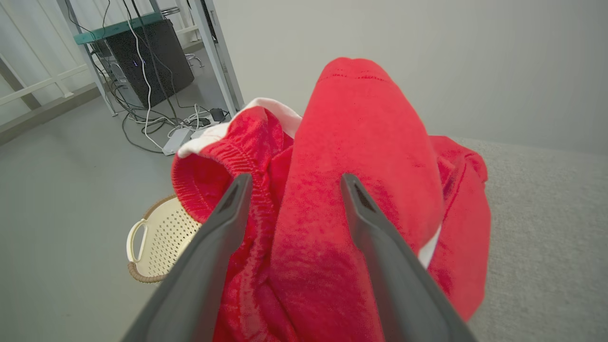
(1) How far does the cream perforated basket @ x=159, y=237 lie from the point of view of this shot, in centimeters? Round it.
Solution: approx. 60 centimeters
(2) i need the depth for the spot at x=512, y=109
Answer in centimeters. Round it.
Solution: approx. 45 centimeters
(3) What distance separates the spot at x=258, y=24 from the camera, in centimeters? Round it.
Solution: approx. 56 centimeters
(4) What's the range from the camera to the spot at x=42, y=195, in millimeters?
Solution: approx. 1002 millimeters
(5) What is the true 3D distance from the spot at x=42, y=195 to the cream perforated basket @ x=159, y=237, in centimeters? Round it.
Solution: approx. 90 centimeters
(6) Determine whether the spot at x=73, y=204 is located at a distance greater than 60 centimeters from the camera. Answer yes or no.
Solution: yes
